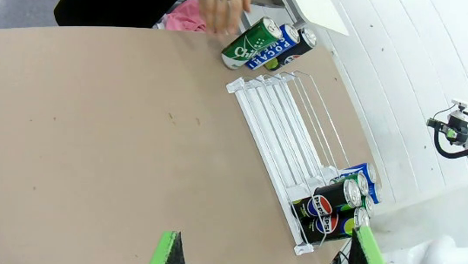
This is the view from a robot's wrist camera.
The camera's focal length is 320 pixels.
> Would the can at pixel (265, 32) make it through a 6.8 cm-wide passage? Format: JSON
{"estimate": true}
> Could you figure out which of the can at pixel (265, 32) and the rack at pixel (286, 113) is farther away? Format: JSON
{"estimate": "rack"}
